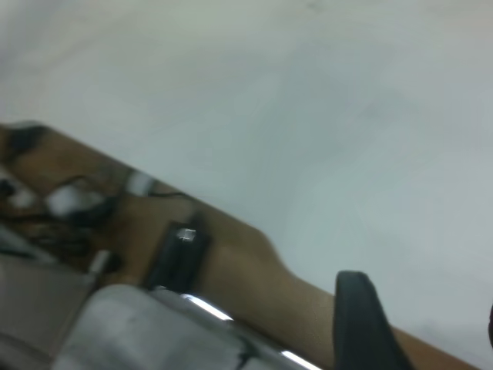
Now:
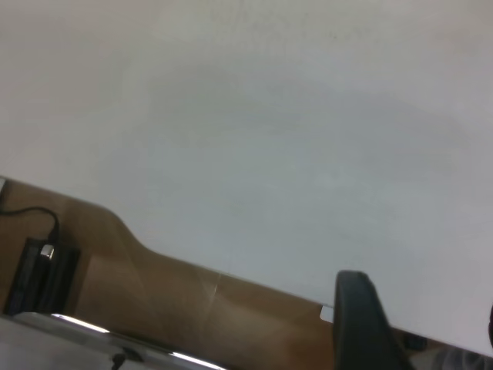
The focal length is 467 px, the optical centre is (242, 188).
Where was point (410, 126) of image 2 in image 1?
out of view
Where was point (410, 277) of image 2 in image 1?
out of view
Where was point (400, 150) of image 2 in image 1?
out of view
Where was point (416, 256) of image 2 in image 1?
out of view
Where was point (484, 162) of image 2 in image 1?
out of view
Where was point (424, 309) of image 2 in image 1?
out of view
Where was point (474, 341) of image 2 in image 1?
out of view
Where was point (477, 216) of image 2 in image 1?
out of view
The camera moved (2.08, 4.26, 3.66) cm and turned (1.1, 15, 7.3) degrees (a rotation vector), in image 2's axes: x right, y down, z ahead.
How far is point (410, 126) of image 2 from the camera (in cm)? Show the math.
Same point in image 1: out of view, so can't triangulate
Estimated depth ≈ 42.3 cm
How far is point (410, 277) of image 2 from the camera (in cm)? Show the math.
Same point in image 1: out of view, so can't triangulate
Estimated depth ≈ 39.1 cm
